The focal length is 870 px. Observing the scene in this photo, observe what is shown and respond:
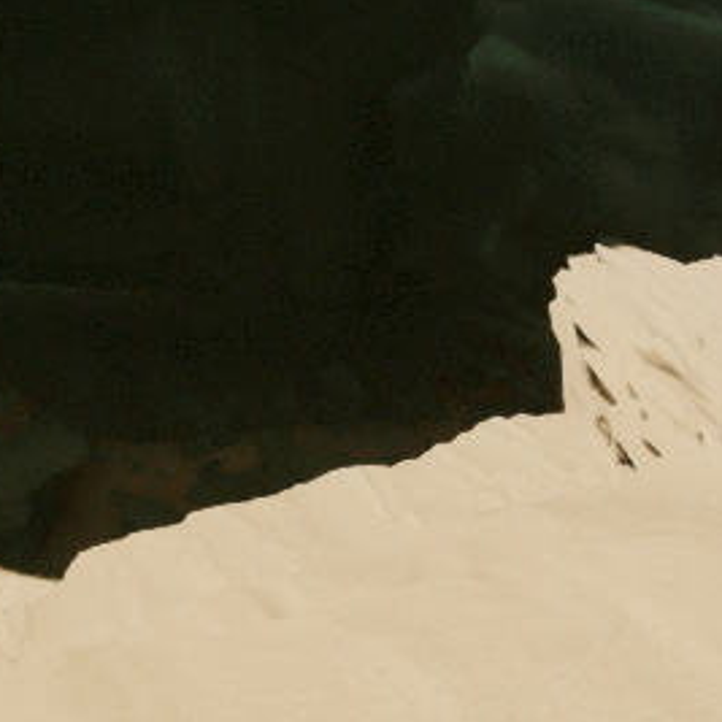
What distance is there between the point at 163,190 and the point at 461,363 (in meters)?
11.6

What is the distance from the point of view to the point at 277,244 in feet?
78.5

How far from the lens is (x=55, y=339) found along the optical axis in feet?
78.6

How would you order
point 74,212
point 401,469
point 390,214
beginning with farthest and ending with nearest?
point 390,214 > point 74,212 > point 401,469

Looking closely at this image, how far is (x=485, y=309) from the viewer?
26.9 metres

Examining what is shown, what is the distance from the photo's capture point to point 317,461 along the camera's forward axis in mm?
24670

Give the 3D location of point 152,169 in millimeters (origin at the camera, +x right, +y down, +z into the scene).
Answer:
(-4467, -3992, 20568)

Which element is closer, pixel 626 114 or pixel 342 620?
pixel 342 620

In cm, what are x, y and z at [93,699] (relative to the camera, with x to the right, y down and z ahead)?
(-140, 180, 445)

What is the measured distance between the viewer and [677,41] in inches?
1049

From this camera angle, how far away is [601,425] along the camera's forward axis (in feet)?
47.6

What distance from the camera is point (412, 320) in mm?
27807

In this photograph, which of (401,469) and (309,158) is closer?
(401,469)

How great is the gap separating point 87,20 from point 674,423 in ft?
50.9

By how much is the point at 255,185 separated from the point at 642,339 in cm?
1264

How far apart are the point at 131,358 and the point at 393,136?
9.63 metres

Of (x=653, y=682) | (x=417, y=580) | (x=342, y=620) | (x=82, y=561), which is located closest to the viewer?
(x=653, y=682)

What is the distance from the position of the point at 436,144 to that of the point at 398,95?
175 cm

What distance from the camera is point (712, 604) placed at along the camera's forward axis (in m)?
3.37

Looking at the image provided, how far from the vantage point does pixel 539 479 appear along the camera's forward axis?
11873mm

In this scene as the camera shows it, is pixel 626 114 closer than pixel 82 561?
No

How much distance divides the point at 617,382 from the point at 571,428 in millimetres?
2781

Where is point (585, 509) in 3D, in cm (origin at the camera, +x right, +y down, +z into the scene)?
(138, 92, 511)
